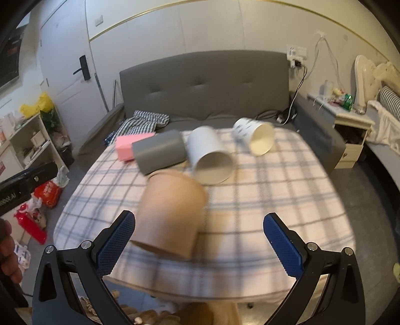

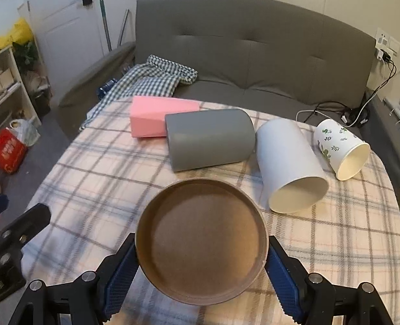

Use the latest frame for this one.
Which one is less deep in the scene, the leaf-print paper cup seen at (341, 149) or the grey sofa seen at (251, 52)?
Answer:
the leaf-print paper cup
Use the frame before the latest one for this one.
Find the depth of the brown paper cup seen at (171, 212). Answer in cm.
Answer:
about 15.3 cm
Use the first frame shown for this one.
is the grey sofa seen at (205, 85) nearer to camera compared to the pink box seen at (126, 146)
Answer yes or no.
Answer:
no
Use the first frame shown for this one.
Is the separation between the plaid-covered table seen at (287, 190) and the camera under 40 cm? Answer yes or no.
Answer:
yes
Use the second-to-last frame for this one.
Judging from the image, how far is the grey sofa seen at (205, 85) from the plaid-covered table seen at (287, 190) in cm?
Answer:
about 82.6 cm
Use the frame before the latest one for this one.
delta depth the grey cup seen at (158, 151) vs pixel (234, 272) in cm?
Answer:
about 12.9 cm
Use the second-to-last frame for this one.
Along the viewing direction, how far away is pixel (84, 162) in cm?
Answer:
about 70.3 cm
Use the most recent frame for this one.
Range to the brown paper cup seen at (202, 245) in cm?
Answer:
about 9.9 cm
